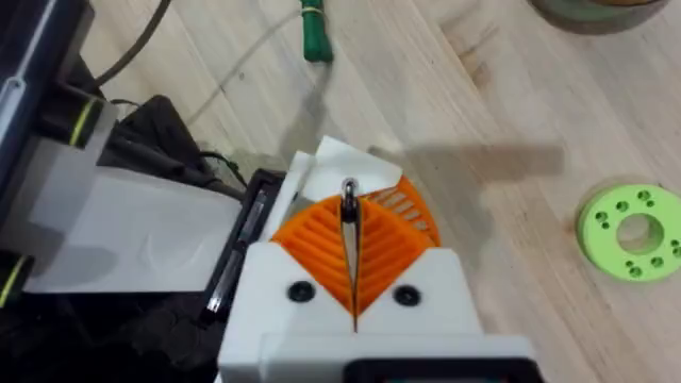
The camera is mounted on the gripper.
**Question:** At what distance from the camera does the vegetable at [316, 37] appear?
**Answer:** 38 centimeters

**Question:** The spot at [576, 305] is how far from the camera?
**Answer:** 38 centimeters

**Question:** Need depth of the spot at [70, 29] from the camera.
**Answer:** 13 centimeters

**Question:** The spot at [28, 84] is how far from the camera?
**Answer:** 13 centimeters

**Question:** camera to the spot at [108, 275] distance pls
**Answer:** 17 centimeters

